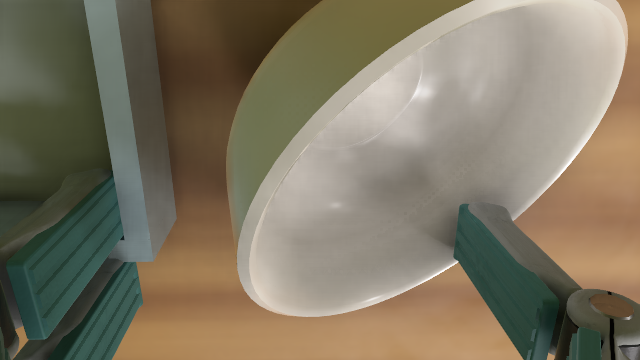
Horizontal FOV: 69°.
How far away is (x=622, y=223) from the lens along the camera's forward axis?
0.562 ft

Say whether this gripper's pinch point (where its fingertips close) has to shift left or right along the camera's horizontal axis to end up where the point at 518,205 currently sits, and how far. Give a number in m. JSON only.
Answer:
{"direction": "right", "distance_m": 0.067}

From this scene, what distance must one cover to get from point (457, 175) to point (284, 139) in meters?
0.092

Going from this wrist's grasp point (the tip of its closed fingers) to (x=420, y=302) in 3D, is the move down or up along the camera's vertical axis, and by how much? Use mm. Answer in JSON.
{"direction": "down", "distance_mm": 28}

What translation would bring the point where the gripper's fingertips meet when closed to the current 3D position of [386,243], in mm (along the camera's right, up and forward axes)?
(28, 0, 18)

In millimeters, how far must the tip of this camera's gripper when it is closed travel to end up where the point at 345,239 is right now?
21

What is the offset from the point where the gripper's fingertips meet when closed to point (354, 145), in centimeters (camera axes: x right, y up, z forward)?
(1.7, 3.1, 1.5)

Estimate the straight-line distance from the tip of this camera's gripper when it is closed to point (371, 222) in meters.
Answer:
0.032

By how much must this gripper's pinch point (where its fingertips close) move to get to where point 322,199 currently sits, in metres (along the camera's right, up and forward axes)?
(0.007, 0.014, 0.014)

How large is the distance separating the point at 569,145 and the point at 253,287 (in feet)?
0.306

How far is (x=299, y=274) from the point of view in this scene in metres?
0.127

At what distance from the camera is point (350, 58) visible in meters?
0.071

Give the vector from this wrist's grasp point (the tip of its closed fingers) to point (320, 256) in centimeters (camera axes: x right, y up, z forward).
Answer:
(0.6, -0.3, 0.6)

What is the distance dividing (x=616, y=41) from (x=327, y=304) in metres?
0.092

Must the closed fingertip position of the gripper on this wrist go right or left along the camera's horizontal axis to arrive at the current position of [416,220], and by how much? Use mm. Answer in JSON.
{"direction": "right", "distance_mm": 38}

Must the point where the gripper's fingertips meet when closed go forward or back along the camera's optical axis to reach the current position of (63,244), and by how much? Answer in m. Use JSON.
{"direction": "back", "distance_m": 0.034}

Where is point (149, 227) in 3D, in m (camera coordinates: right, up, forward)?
(-0.047, -0.013, 0.130)

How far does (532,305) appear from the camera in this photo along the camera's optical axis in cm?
9.8

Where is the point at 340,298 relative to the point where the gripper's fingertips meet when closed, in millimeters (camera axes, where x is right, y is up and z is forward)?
(12, -14, 2)

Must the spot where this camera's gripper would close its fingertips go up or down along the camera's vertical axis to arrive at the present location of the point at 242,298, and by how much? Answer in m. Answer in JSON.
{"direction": "down", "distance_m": 0.025}
